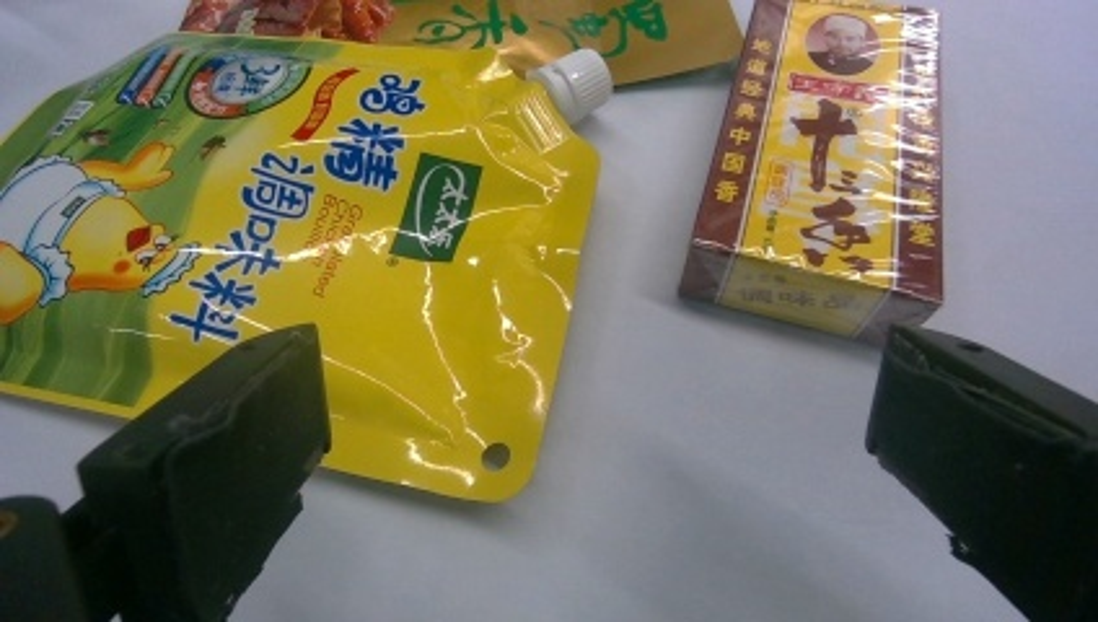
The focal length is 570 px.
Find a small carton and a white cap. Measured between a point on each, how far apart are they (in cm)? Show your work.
Small carton: at (814, 255), depth ≈ 13.6 cm
White cap: at (578, 81), depth ≈ 17.8 cm
Difference in the image plane ≈ 8.1 cm
Depth difference = 17.8 - 13.6 = 4.2 cm
Straight-line distance = √(difference in the image plane² + depth difference²) = √(8.1² + 4.2²) = 9.1 cm
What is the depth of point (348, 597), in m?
0.12
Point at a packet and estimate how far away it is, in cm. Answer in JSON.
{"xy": [265, 185], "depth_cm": 16.3}
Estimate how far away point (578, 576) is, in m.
0.12
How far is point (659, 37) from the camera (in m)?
0.21
